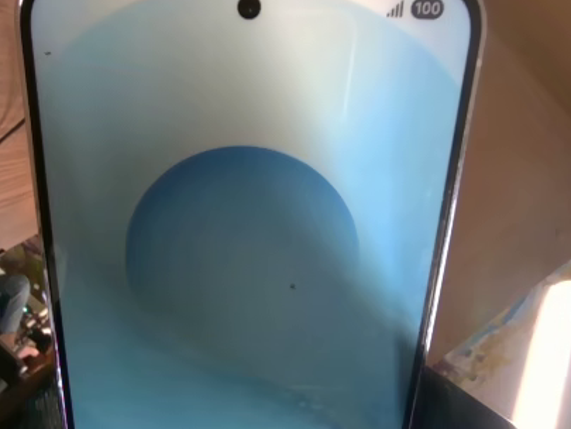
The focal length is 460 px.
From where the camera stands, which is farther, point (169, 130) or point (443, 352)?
point (443, 352)

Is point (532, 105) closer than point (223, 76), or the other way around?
point (223, 76)

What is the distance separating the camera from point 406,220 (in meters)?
0.078

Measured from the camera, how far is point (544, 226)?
944 mm

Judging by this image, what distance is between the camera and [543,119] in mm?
880

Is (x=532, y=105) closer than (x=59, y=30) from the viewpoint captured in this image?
No

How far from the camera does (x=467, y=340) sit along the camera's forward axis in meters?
1.034

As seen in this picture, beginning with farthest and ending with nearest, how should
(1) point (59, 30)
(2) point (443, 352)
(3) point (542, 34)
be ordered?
(2) point (443, 352), (3) point (542, 34), (1) point (59, 30)

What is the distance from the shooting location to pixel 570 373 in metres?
2.252

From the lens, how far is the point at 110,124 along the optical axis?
69 millimetres

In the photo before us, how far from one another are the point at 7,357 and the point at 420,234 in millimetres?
497

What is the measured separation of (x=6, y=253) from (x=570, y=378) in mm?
2474

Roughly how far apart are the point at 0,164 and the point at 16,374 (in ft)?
0.693

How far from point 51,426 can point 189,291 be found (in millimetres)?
38

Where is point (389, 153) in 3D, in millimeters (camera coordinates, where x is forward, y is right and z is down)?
(74, 16, -10)

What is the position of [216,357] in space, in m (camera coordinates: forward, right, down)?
(0.082, -0.013, 0.026)

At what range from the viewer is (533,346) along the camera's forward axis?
7.279 feet

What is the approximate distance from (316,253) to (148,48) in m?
0.042

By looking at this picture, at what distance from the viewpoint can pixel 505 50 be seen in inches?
33.50

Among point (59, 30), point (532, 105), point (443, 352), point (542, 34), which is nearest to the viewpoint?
point (59, 30)

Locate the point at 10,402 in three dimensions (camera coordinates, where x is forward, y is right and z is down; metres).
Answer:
(0.068, -0.044, 0.030)

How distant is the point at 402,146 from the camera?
74mm
